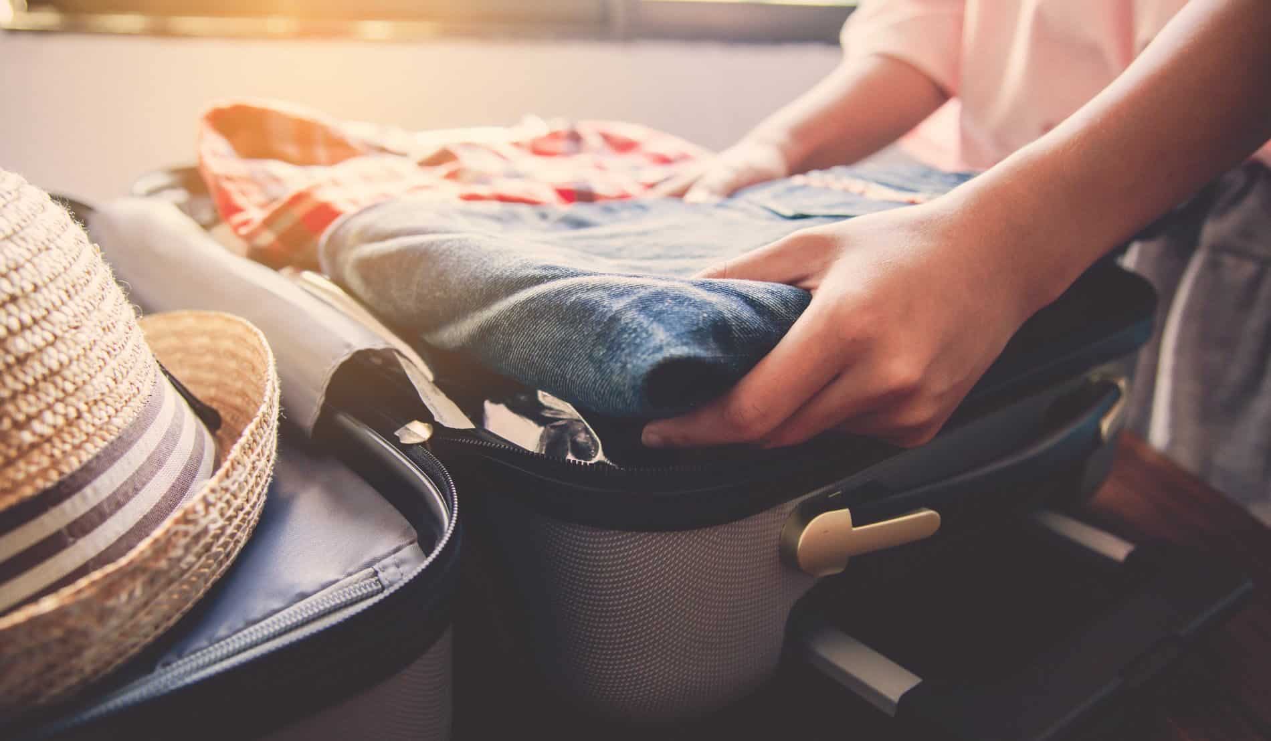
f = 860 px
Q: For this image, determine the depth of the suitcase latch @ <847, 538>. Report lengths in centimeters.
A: 39.1 cm
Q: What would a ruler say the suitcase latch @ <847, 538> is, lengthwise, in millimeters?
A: 73 mm
